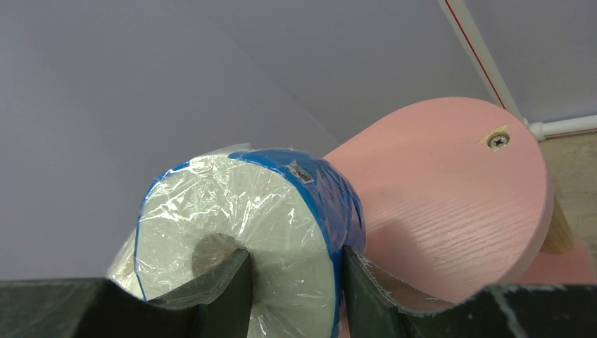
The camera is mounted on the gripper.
Prompt: gripper to the roll @ <268, 202>: go left or go right?
Response: left

Prompt: Say the depth of the roll @ <268, 202>. (in centimetres) Leave out the unit.
Response: 12.3

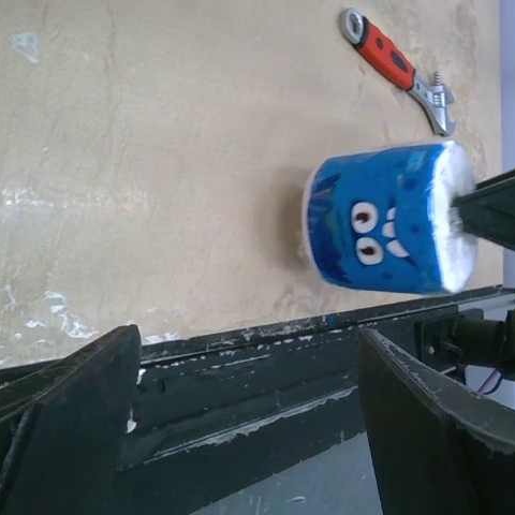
Prompt: gripper to the wrench: go left or go right?
Response: right

Prompt: Say the depth of the wrench. (in centimetres) Leave out the unit.
Response: 48.6

